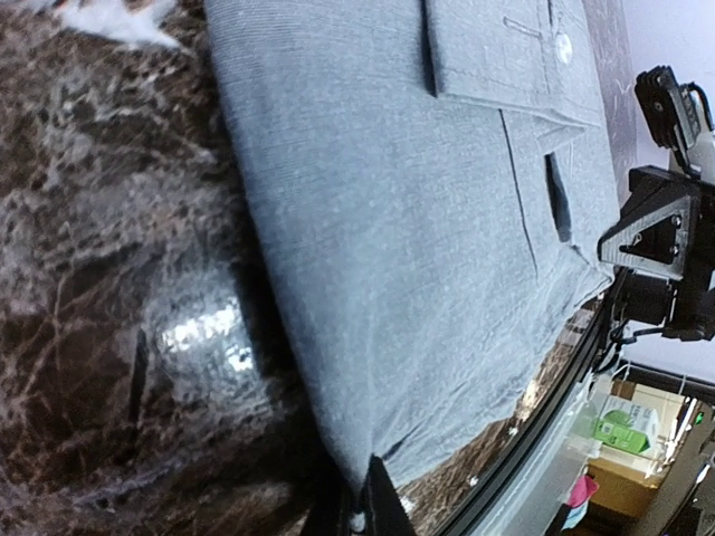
Query: distance camera point column 456, row 240
[inches] Round it.
Result: 4 inches.
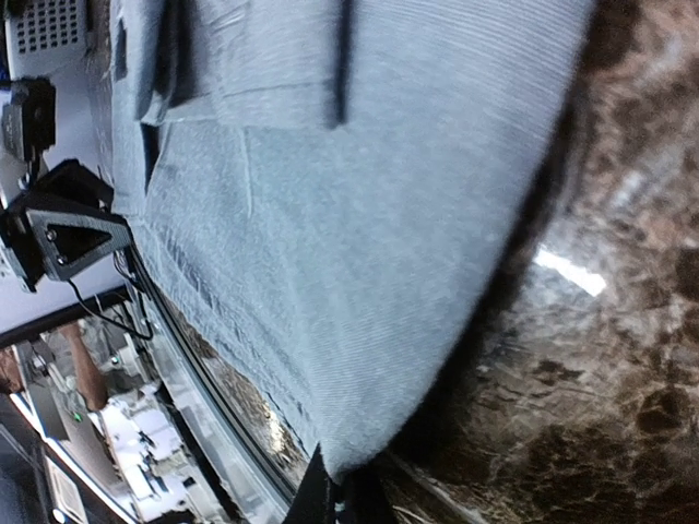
Query: distance camera point column 394, row 185
[inches] Round it.
Result: 2 inches.
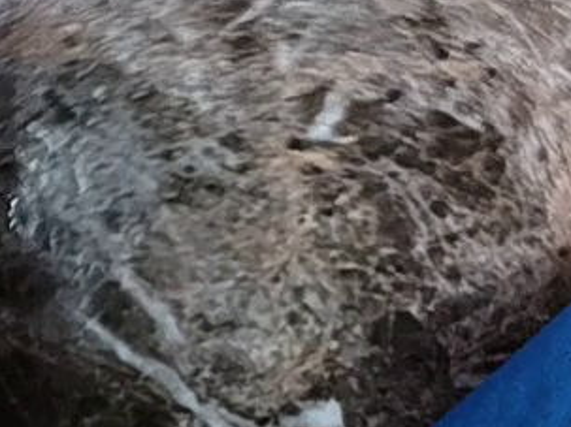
Query: distance camera point column 206, row 15
[inches] Round it.
Result: 4 inches.
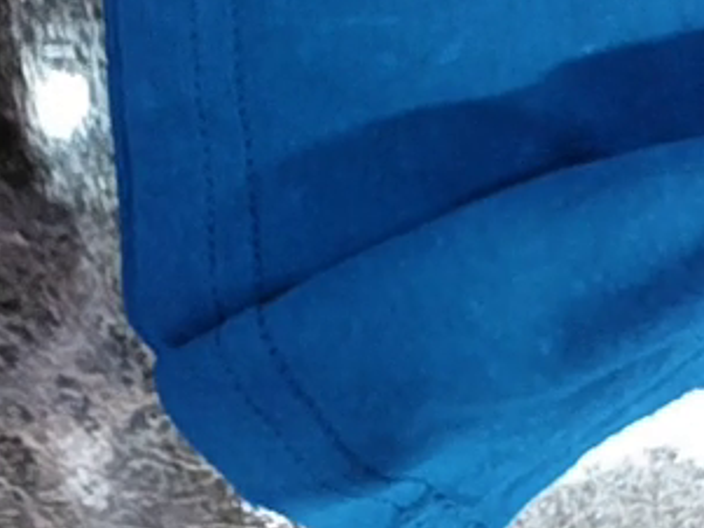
Query: distance camera point column 403, row 127
[inches] Round it.
Result: 5 inches.
